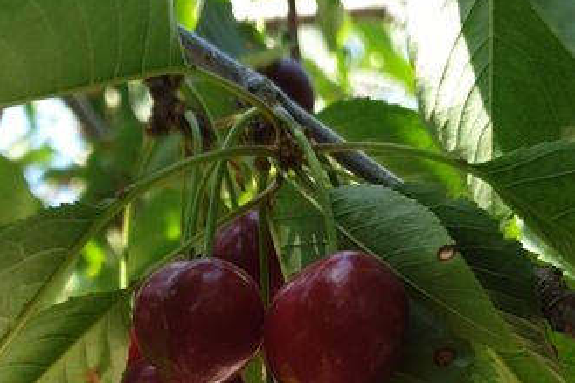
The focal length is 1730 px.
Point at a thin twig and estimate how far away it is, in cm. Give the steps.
Pixel: (275, 100)
Edges: (180, 35), (395, 186)
Apparent size = sqrt((395 - 180)^2 + (186 - 35)^2) = 263 px
Actual size: about 4.4 cm
Distance = focal length * actual size / apparent size = 1730 * 4.4 / 263 = 28.9 cm
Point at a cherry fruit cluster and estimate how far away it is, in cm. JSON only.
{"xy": [217, 347], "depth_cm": 25.4}
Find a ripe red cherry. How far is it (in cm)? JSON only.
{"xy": [336, 331], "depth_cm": 23.9}
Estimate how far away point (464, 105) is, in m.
0.30
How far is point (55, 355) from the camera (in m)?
0.29
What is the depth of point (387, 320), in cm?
24.0
